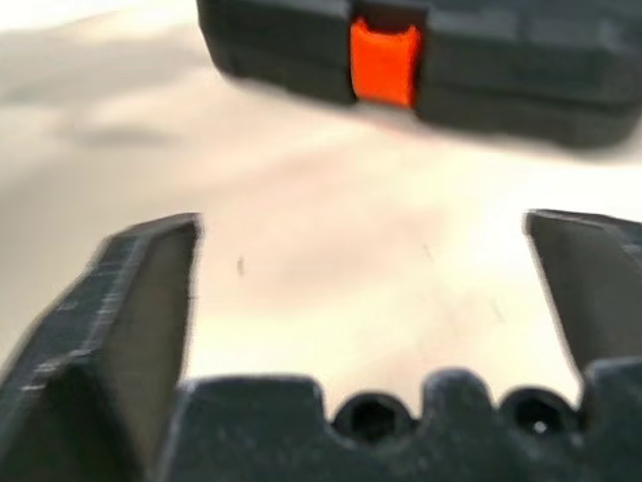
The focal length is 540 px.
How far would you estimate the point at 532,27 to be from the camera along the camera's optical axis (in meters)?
0.198

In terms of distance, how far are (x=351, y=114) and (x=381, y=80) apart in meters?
0.033

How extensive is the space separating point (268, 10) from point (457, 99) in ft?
0.303

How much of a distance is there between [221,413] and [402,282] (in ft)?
0.453

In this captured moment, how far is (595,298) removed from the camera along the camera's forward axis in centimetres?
7.9

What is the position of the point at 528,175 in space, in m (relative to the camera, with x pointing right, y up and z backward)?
(0.087, 0.028, -0.220)

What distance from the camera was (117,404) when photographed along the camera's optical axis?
0.206 feet

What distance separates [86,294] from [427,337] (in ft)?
0.400

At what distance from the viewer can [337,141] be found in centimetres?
24.4

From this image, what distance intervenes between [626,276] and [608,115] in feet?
0.533

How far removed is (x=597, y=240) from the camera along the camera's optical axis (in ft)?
0.255

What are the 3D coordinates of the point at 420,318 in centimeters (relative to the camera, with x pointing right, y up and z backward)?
(3.2, -2.5, -17.4)

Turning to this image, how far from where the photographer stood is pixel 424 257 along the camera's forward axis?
19.2cm

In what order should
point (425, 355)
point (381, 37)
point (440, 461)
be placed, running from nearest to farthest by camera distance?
point (440, 461), point (425, 355), point (381, 37)

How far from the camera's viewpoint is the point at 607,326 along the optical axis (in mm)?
76

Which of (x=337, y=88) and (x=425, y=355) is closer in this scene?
(x=425, y=355)

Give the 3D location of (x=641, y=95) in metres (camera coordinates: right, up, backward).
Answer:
(0.124, 0.056, -0.201)

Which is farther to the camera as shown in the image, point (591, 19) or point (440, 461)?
point (591, 19)

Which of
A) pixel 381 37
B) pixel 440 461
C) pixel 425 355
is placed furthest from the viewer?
pixel 381 37

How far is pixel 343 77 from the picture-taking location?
237 millimetres

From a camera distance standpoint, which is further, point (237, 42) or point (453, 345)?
point (237, 42)

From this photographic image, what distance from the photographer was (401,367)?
0.534 feet

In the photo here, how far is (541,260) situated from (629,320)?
0.094 ft
